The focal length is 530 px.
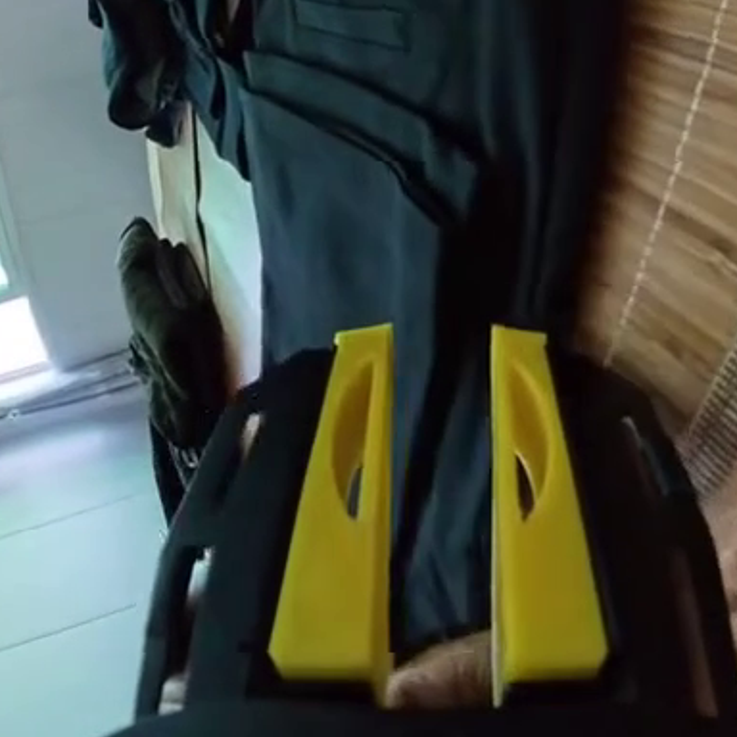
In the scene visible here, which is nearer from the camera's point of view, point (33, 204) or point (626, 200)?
point (626, 200)

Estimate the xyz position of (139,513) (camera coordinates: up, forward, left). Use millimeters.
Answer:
(-575, 2030, 931)

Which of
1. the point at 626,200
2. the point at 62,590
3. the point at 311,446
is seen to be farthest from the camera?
the point at 62,590

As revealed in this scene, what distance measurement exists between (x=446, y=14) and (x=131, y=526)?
7.218 feet

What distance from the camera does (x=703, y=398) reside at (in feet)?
0.36

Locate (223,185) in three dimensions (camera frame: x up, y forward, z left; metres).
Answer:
(0.194, 0.549, 0.159)

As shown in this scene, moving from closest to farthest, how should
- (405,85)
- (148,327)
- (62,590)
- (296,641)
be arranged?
1. (296,641)
2. (405,85)
3. (148,327)
4. (62,590)

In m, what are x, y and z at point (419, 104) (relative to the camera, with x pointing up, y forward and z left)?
(0.091, 0.172, -0.016)

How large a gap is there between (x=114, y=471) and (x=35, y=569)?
0.53 m

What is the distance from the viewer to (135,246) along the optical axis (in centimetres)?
91.1

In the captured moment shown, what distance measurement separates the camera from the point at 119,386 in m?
2.32

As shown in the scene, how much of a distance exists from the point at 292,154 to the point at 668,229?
0.20 meters

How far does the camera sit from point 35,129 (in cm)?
160.7

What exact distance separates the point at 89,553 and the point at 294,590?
2205mm

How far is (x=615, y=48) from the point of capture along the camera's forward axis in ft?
0.33

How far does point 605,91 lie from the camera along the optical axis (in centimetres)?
10.7

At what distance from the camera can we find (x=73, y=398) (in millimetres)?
2251

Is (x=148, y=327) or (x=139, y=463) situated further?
(x=139, y=463)

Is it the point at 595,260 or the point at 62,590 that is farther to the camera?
the point at 62,590

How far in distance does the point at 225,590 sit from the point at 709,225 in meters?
0.11

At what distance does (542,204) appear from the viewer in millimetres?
127

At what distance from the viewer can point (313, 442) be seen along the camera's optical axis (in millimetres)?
90

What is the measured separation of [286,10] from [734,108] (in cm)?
24.1
